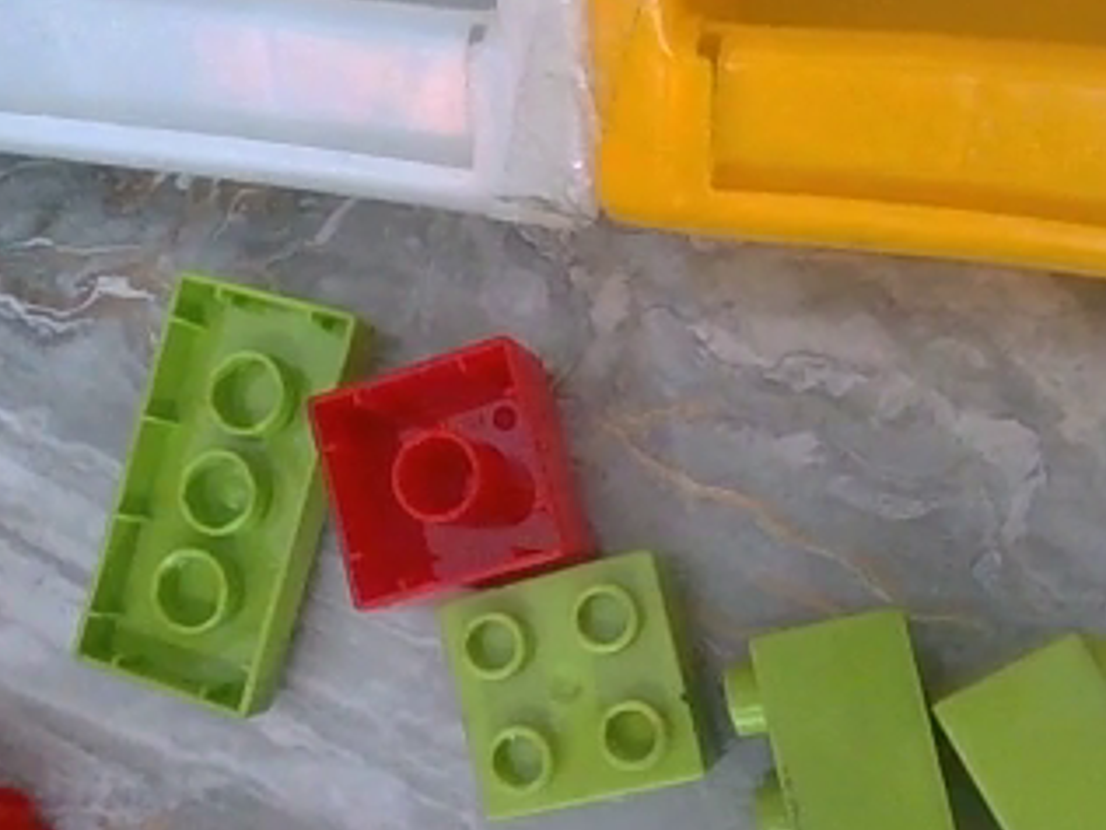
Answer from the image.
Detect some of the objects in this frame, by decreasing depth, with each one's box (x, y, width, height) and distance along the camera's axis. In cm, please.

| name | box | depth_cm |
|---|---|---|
| green toy brick | [77, 277, 287, 437] | 21.6 |
| red toy brick | [312, 336, 283, 273] | 19.4 |
| green toy brick | [441, 553, 266, 266] | 18.8 |

